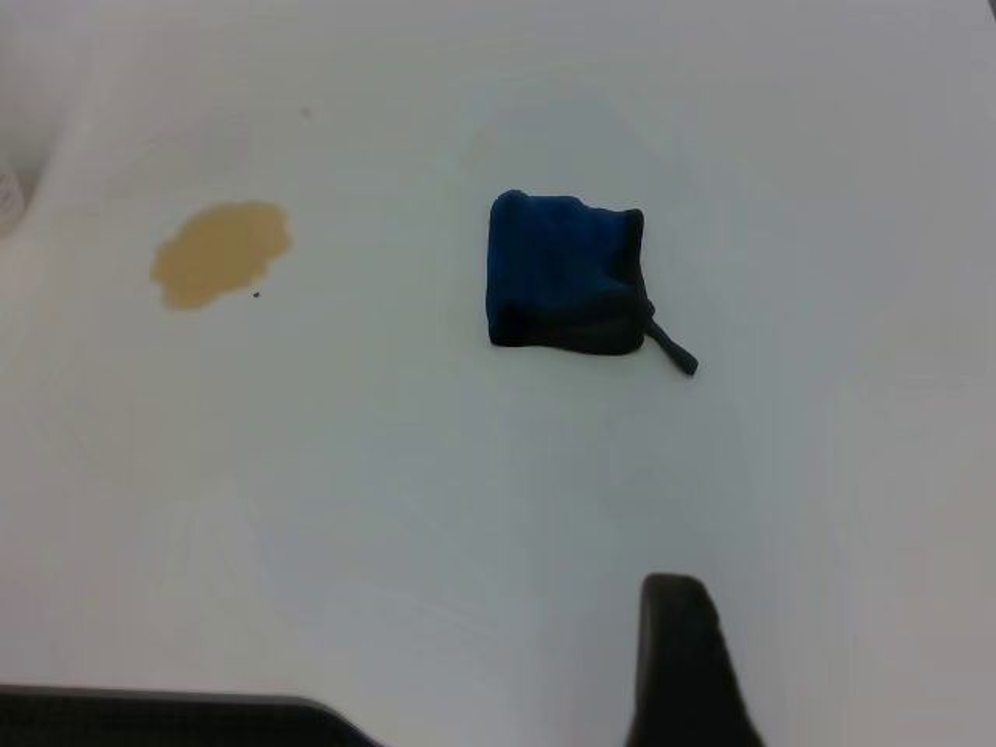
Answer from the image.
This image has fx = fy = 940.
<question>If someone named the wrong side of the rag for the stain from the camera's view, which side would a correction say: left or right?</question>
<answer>Left</answer>
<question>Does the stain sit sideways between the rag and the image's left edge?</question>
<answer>Yes</answer>
